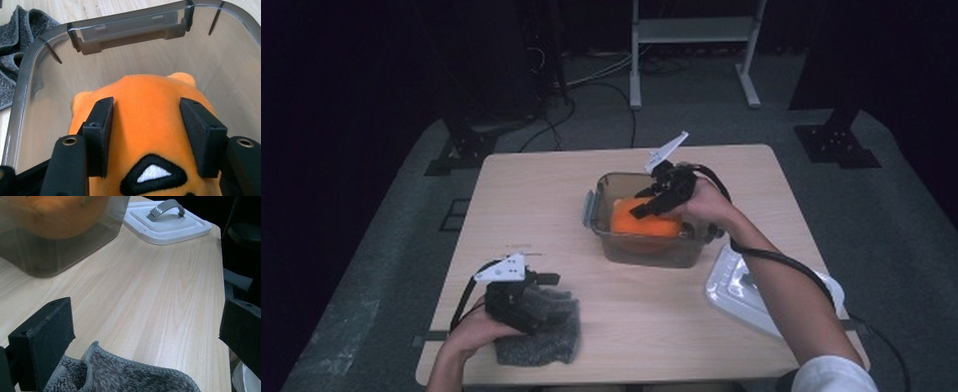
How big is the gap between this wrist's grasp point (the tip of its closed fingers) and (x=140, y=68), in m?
0.164

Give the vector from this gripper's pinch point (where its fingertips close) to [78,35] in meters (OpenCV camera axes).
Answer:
(-0.049, -0.056, 0.027)

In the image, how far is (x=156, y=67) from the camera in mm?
267

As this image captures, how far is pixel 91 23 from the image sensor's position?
0.452ft

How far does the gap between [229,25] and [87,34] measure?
0.357ft

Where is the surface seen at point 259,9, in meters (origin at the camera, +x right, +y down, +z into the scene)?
(0.220, -0.151, 0.301)

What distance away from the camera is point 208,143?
0.072 metres

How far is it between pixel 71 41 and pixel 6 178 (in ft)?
0.372

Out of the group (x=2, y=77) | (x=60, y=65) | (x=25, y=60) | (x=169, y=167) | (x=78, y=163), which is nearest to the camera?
(x=78, y=163)

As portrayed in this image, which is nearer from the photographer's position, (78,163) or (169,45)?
(78,163)

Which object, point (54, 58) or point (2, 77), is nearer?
point (54, 58)

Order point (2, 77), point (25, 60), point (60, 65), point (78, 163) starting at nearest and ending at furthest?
1. point (78, 163)
2. point (25, 60)
3. point (60, 65)
4. point (2, 77)

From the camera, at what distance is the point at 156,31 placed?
0.149 meters

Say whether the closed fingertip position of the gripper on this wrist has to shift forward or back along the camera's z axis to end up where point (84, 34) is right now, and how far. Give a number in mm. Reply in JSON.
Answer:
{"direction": "forward", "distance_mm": 27}

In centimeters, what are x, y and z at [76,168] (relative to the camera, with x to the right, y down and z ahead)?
(-1.7, 2.2, 5.5)

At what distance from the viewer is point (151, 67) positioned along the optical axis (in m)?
0.267

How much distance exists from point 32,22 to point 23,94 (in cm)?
25.2

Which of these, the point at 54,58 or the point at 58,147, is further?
the point at 54,58

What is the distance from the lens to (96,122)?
0.246 ft

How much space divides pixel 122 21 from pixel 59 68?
2.63 inches

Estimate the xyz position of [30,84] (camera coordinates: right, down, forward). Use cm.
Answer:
(-6.7, -0.9, 11.7)

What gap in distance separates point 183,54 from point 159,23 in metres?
0.141

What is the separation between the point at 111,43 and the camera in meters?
0.152

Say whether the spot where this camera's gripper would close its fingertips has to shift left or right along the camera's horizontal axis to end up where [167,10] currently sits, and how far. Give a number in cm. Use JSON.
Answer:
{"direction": "right", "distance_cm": 2.1}

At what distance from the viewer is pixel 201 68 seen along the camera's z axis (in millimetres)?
258

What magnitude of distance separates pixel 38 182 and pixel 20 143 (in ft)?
0.145

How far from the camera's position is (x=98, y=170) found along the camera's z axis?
2.99 inches
